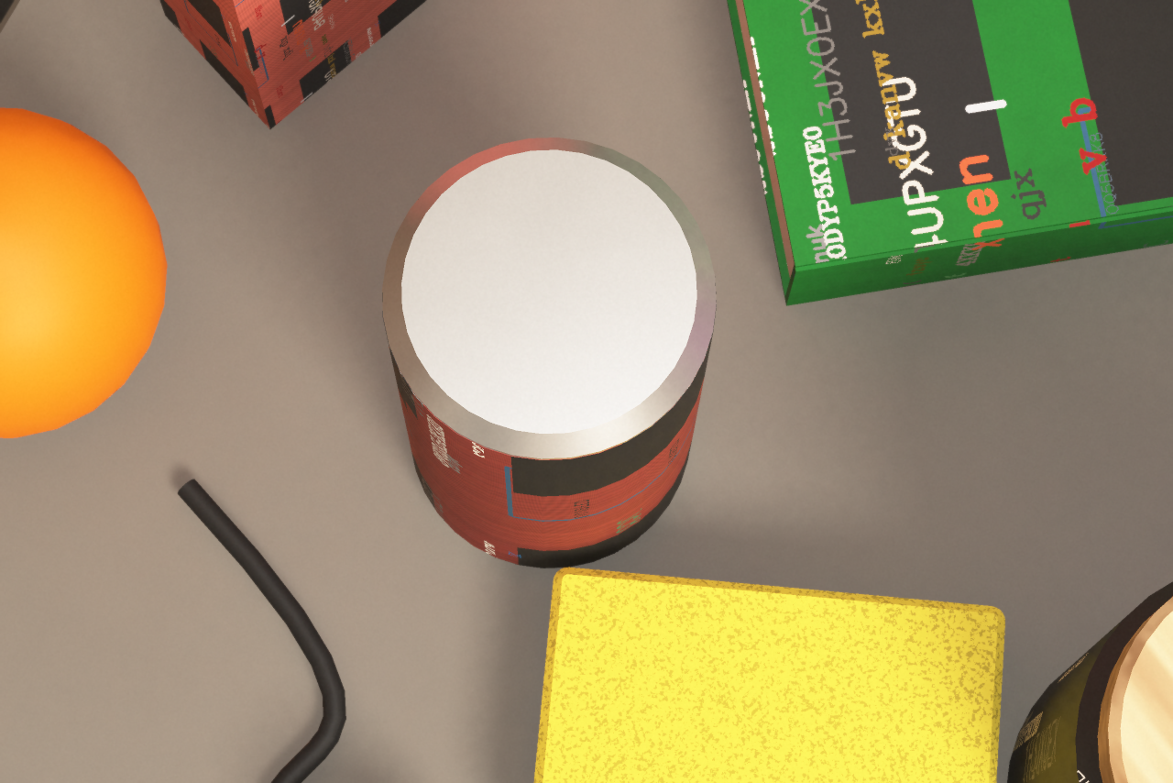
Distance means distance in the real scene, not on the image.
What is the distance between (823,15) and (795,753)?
0.173 meters

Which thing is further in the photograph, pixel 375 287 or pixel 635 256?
pixel 375 287

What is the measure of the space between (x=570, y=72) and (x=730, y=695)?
163mm

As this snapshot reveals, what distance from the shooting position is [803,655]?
643 millimetres

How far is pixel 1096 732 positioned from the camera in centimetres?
56.5

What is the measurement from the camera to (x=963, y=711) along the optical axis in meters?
0.640

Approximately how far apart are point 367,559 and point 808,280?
0.122 meters

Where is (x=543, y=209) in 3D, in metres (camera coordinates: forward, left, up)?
(0.567, 0.008, 0.036)

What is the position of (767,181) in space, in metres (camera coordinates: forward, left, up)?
(0.696, -0.044, 0.051)

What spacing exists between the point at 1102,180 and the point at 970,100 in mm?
36

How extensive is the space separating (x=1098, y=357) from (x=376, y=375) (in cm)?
17.3

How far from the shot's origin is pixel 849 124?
2.198 feet

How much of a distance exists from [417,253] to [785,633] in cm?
13.8

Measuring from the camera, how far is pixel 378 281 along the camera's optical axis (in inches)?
27.18

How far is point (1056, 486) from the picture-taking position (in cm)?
68.0

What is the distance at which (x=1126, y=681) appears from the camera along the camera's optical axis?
0.551 meters

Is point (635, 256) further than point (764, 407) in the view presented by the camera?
No

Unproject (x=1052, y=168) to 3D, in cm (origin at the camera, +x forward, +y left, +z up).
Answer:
(66.8, -10.8, 5.2)

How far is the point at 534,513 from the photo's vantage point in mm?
610

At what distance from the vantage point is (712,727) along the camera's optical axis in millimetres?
639
